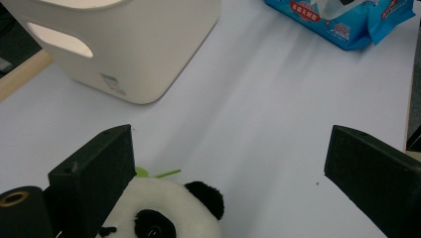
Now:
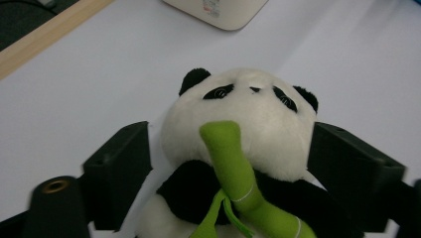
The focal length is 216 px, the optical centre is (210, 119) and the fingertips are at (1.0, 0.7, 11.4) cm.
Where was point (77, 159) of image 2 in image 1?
out of view
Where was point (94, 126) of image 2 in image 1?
out of view
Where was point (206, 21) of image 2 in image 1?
[118, 97]
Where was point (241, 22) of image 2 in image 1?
[155, 94]
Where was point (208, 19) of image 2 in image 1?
[119, 96]
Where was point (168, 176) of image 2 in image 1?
out of view
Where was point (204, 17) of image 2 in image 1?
[115, 94]
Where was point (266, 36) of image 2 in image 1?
[186, 103]
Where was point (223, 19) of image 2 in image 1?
[132, 95]
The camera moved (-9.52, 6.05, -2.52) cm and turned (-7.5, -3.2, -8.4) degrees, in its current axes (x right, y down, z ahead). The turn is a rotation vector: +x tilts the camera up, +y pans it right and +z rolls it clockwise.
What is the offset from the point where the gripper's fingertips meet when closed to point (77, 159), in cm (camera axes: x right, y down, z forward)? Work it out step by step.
Same point in image 1: out of view, so can't triangulate
Estimated depth ≈ 25.1 cm
Right of the camera = (x - centre x) * depth / focal length = (77 - 210) * 25.1 / 216 = -15.5 cm
Down from the camera = (y - centre y) * depth / focal length = (159 - 119) * 25.1 / 216 = 4.6 cm
From the fingertips = (right, down, depth) - fingertips = (-15.5, 4.6, 25.1) - (1.0, 0.7, 11.4) = (-16.5, 3.9, 13.7) cm
Between the fingers? no
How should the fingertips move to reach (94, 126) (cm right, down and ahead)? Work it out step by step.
Same point in image 1: out of view, so can't triangulate
Estimated depth ≈ 26.8 cm
Right of the camera = (x - centre x) * depth / focal length = (94 - 210) * 26.8 / 216 = -14.4 cm
Down from the camera = (y - centre y) * depth / focal length = (126 - 119) * 26.8 / 216 = 0.9 cm
From the fingertips = (right, down, depth) - fingertips = (-14.4, 0.9, 26.8) - (1.0, 0.7, 11.4) = (-15.4, 0.2, 15.4) cm
Between the fingers? no
